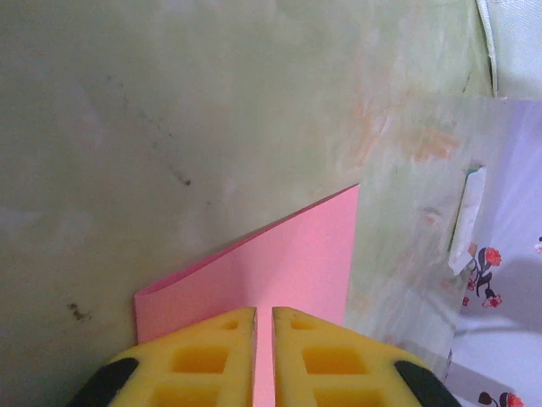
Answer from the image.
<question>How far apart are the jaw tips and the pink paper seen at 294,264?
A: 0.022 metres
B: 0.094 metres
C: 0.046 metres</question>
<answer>A: 0.022 metres</answer>
